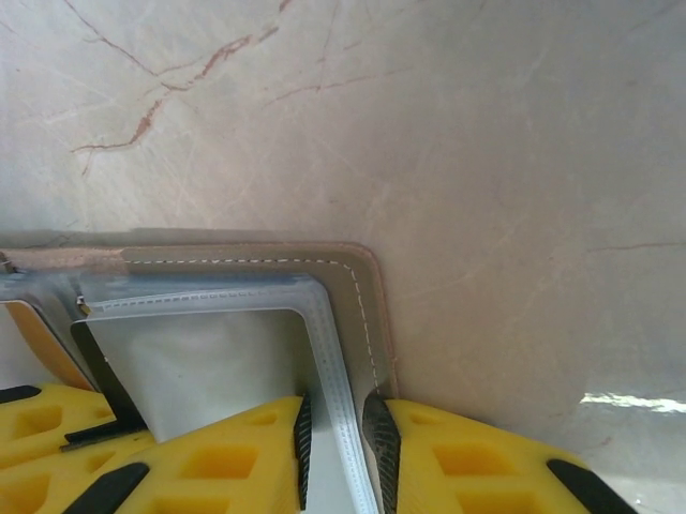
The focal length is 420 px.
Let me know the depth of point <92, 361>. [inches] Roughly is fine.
Around 4 in.

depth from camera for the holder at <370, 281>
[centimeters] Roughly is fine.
Somewhere near 8 cm.

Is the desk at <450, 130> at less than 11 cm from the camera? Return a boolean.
true

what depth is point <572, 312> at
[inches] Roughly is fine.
Roughly 3 in.

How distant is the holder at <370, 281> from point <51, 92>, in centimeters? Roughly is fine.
Somewhere around 7 cm.

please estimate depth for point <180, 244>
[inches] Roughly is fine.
I'd estimate 4 in.

